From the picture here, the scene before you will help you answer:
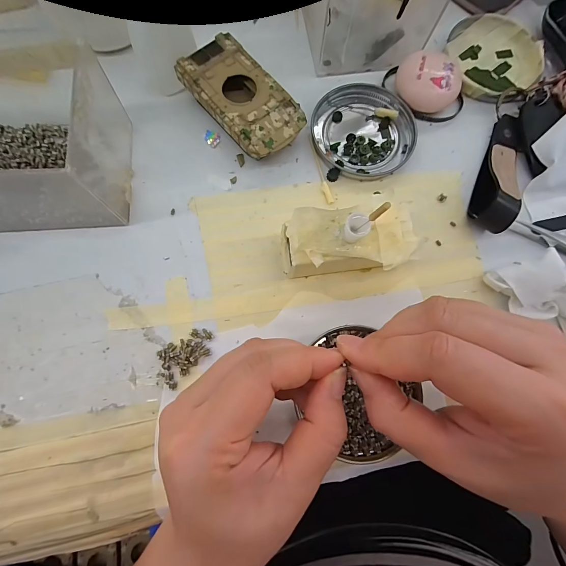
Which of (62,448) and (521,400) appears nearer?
(521,400)

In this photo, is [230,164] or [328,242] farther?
[230,164]

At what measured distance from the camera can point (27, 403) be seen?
19.6 centimetres

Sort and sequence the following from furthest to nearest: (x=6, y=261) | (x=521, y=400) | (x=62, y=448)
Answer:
1. (x=6, y=261)
2. (x=62, y=448)
3. (x=521, y=400)

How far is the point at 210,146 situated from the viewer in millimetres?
240

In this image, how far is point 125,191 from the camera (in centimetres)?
21.9

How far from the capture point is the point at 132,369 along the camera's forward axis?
0.664ft

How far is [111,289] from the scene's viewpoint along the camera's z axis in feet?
0.702

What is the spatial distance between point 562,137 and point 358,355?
0.759 feet

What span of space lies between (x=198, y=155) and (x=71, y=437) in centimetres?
20.6

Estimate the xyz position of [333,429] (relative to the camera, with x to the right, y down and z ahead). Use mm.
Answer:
(21, 62, 133)

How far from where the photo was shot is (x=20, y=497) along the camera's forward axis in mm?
177

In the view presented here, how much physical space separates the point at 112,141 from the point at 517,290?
0.994 feet

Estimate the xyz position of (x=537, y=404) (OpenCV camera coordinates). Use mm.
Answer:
(84, 40, 103)

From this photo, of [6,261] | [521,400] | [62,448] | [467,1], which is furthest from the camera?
[467,1]

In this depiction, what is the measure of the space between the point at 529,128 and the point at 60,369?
373mm

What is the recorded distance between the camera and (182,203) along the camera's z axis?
22.9 cm

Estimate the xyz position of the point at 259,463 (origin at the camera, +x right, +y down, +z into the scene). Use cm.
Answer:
(-1.0, 7.5, 13.1)

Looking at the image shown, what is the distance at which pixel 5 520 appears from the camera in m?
0.175

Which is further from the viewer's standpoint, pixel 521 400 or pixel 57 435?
pixel 57 435

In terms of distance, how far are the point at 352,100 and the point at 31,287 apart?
27.4cm

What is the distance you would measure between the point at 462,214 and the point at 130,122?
258 mm

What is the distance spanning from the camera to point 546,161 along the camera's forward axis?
8.90 inches
